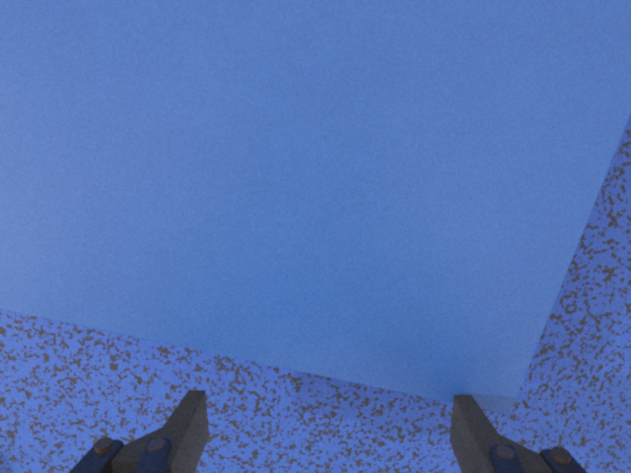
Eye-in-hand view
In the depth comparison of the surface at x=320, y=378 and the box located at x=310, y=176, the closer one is the box located at x=310, y=176.
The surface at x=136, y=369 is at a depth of 164 millimetres.
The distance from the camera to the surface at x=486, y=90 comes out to 118 millimetres.
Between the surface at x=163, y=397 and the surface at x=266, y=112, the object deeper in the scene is the surface at x=163, y=397.
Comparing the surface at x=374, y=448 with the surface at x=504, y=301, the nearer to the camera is the surface at x=504, y=301.
